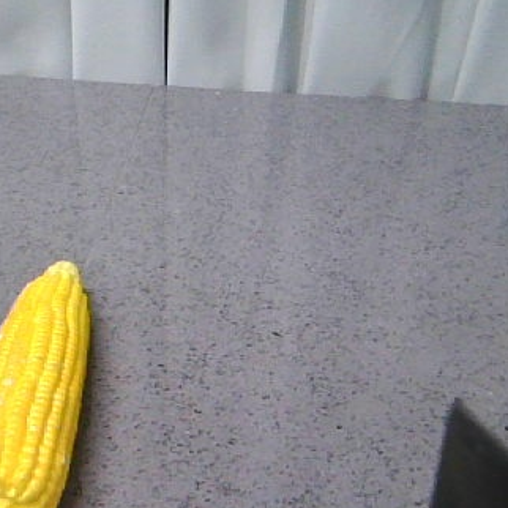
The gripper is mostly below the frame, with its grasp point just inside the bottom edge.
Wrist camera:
Query: Depth reading at the corn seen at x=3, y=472, in cm? A rough figure will do.
Result: About 30 cm
Query: Should the TCP slide left or right to align with the corn?
Result: Left
